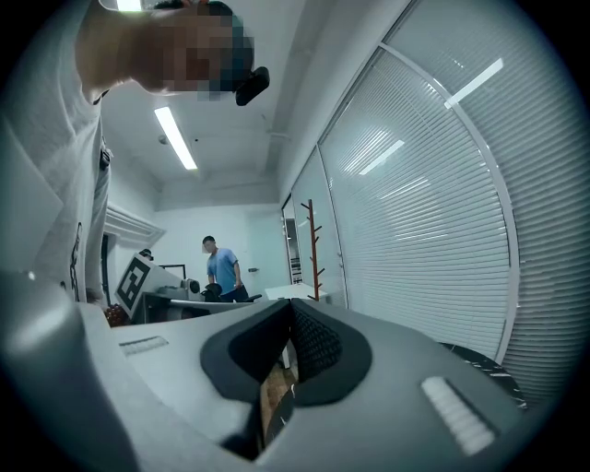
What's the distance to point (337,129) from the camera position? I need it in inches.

39.9 in, roughly.

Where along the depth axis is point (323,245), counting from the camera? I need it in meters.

Roughly 1.436 m from the viewpoint.

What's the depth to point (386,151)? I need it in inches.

About 25.2 in.

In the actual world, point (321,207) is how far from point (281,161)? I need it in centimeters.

Looks like 179.4 cm.

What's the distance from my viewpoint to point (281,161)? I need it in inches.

Point (281,161) sits about 104.3 in away.

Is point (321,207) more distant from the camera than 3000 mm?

no

